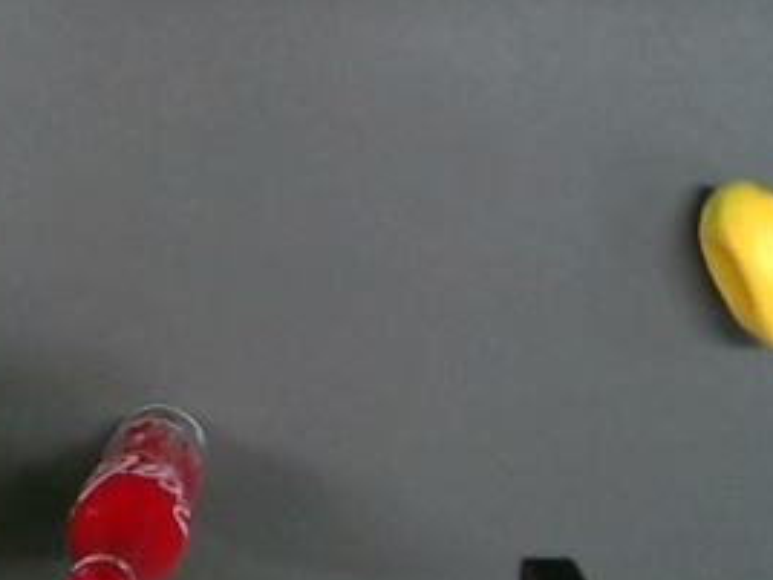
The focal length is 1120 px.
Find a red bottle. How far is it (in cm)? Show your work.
Location: (131, 517)
Endpoints: (73, 513), (186, 537)
Apparent span = √((186 − 73)² + (537 − 513)²) = 116 px
True span ≈ 5.1 cm
Depth = focal length × true span ÷ apparent span = 1120 × 5.1 ÷ 116 = 49.2 cm
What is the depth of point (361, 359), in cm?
59.8
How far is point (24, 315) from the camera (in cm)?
60.2
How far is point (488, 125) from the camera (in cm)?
58.3
